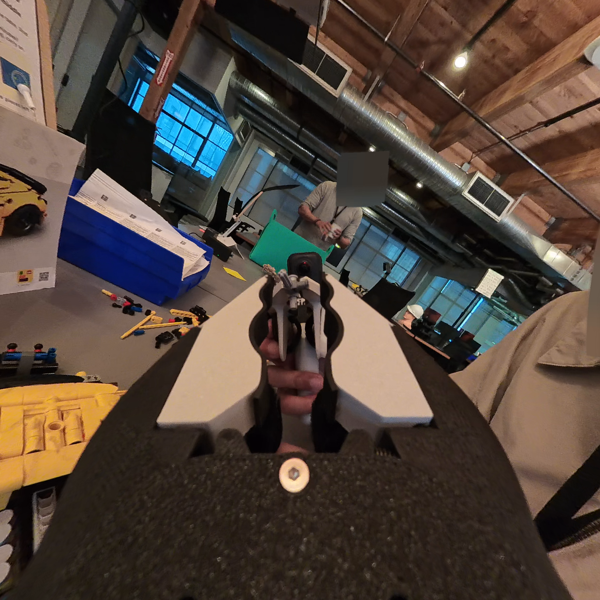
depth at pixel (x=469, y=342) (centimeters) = 405
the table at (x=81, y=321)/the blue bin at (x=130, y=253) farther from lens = blue bin
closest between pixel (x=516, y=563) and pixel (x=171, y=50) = pixel (x=516, y=563)
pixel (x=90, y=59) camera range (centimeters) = 376
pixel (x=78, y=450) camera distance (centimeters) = 13
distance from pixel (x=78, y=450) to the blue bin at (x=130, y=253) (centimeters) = 36
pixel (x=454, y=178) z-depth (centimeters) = 334
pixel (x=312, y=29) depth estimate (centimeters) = 323
